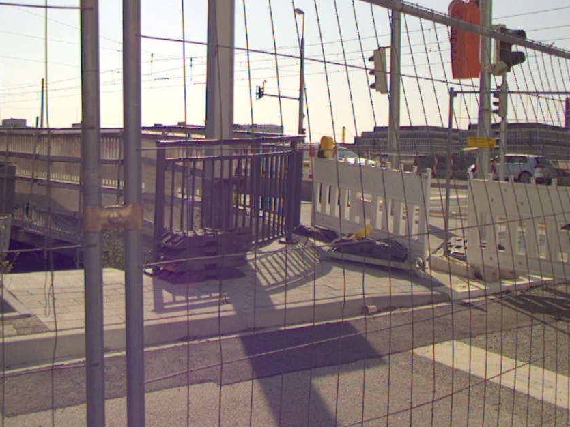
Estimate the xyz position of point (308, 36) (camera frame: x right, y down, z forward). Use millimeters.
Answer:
(60, -463, 1817)

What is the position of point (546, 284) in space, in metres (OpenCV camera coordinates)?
(2.65, 0.68, 7.53)

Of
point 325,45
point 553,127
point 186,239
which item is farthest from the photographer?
point 186,239

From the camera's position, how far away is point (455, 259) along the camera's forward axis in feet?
25.8

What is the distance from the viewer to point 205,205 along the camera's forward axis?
9.04 m

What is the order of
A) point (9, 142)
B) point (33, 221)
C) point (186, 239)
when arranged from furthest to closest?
point (9, 142)
point (33, 221)
point (186, 239)

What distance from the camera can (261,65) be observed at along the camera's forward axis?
5.69 ft

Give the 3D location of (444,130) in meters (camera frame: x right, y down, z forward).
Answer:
(1.78, -0.93, 7.94)

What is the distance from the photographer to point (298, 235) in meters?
8.94

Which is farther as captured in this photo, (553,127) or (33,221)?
(33,221)

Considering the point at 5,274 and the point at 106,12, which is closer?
the point at 106,12

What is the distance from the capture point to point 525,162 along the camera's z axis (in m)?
33.9

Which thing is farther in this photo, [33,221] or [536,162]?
[536,162]

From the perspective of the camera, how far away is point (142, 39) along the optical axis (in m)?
1.43

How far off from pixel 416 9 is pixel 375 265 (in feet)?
17.5

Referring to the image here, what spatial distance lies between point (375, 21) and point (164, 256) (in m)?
4.73

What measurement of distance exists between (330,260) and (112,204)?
16.4 feet

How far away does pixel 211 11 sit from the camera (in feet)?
29.1

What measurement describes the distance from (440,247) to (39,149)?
30.2 feet

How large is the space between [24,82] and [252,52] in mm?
627

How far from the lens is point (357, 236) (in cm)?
784

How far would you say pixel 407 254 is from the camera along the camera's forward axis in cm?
804

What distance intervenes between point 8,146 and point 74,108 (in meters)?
14.7
